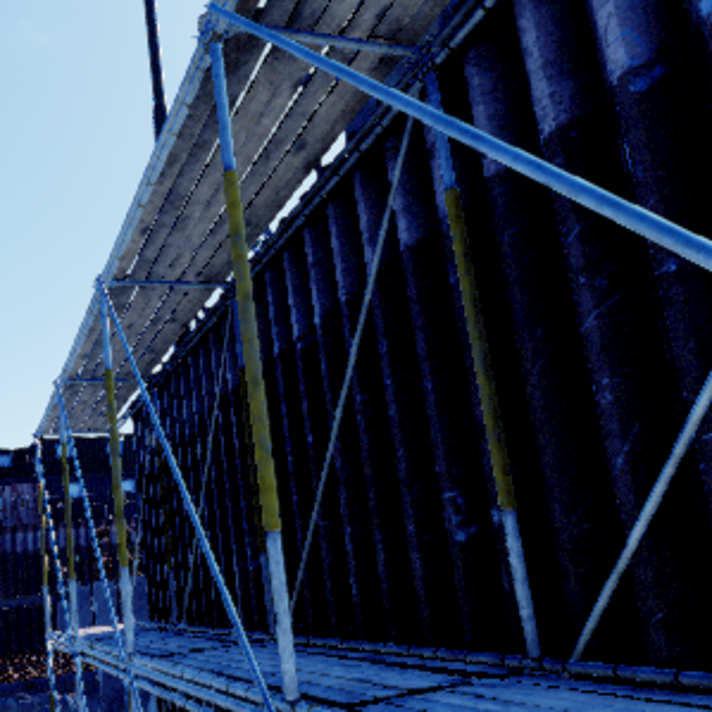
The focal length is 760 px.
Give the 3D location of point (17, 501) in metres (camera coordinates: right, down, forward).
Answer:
(-17.38, 7.44, 36.28)

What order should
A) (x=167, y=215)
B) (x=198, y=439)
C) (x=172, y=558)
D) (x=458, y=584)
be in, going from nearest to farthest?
(x=458, y=584)
(x=167, y=215)
(x=198, y=439)
(x=172, y=558)

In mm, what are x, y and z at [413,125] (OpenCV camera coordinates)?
(362, -1682, 5947)

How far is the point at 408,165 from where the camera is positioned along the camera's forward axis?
5.90 metres

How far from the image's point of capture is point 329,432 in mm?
7113

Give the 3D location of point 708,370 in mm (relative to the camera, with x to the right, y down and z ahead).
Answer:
(1522, 86, 3696)

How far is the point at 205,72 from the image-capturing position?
15.9 feet

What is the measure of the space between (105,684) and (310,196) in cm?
1881

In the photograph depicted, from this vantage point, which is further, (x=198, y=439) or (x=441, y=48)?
(x=198, y=439)

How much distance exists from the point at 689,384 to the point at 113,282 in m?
5.99

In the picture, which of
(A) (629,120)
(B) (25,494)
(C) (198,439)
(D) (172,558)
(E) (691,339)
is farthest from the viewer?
(B) (25,494)

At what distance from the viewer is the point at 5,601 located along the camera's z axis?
24482 millimetres

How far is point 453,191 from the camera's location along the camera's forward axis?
5.09 meters

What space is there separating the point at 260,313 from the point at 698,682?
5.83 metres

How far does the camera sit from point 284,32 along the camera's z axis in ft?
15.9

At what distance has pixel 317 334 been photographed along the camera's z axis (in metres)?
7.05

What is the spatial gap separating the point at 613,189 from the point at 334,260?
2865 millimetres

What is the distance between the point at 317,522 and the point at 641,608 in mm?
3585

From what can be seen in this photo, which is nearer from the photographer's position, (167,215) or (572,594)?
(572,594)

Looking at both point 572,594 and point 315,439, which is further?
point 315,439

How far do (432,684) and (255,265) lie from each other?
5041mm

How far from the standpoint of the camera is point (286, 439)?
7651 millimetres

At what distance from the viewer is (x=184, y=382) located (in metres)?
10.9
